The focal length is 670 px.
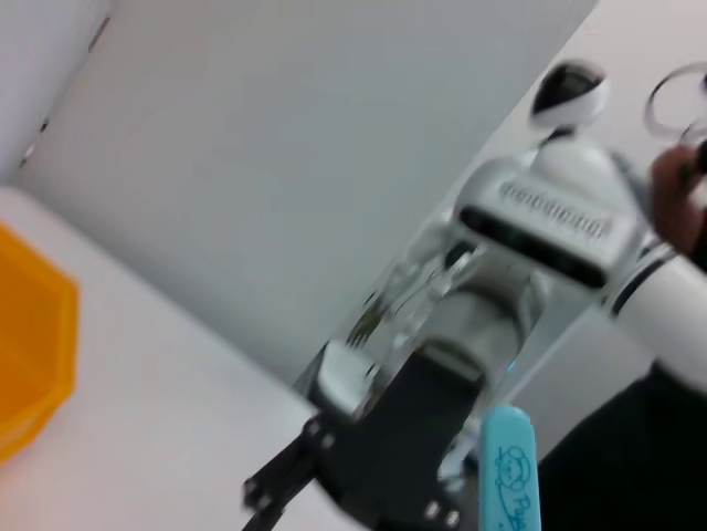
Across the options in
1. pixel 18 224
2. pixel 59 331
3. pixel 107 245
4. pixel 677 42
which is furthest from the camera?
pixel 677 42

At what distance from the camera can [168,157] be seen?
746 millimetres

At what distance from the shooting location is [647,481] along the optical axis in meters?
1.09

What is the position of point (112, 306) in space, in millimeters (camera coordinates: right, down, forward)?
(-228, 38, 661)

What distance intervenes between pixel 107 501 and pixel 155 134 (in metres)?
0.42

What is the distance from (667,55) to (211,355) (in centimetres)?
247.4

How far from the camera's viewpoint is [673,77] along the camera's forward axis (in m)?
2.59

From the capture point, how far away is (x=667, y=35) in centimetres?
255.2

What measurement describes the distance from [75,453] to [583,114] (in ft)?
5.70

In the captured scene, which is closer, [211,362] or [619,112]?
[211,362]

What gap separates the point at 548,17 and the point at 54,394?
1.856ft

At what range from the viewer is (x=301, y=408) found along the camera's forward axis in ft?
2.41

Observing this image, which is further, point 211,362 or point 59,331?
point 211,362

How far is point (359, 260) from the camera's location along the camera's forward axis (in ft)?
2.48

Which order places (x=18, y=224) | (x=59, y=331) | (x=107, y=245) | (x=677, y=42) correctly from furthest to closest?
(x=677, y=42)
(x=107, y=245)
(x=18, y=224)
(x=59, y=331)

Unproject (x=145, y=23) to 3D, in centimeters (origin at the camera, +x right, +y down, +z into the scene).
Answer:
(-21.0, -25.7, 71.2)

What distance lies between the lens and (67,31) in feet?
2.17

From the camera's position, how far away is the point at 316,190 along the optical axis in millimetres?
741

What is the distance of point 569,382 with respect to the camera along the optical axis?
8.697 ft

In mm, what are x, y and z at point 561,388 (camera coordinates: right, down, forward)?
(849, 473, 2662)

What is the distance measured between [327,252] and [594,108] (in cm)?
140.6

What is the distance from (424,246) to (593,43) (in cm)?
105.6

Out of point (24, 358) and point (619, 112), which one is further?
point (619, 112)
